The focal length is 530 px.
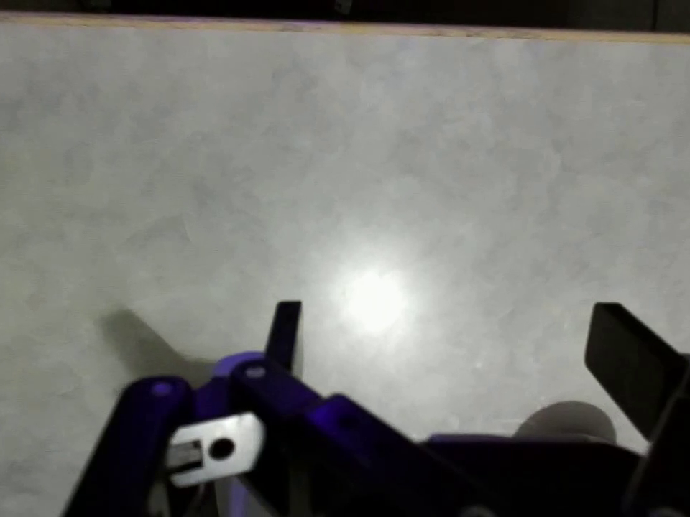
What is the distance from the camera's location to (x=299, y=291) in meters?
0.621

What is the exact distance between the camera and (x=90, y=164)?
55.4 centimetres

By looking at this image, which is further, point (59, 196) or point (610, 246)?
point (610, 246)

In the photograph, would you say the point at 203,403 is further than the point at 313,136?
No

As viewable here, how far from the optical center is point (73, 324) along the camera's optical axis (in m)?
0.601

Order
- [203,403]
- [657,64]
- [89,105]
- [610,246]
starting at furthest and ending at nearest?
1. [610,246]
2. [657,64]
3. [89,105]
4. [203,403]

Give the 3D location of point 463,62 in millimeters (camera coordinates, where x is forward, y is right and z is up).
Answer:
(567, 128, 210)

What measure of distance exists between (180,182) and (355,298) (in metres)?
0.237

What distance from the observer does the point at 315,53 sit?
547 mm

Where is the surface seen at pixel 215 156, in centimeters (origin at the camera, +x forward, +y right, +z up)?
(56.6, -13.8, 10.9)

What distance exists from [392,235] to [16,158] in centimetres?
40.4

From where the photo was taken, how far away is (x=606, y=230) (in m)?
0.644

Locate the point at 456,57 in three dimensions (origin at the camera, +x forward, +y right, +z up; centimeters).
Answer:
(56.4, 11.9, 21.5)

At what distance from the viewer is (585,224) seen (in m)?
0.638

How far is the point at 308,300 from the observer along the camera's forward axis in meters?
0.625

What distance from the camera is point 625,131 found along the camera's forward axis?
61.0 centimetres

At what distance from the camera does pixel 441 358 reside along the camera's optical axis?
2.196ft

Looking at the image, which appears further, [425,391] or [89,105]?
[425,391]

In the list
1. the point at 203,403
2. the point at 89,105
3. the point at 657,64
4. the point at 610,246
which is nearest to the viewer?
the point at 203,403

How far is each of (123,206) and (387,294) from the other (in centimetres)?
31.2

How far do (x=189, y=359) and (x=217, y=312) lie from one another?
6.9 centimetres

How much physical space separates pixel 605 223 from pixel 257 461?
62.9 centimetres

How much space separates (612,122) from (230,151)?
1.420ft
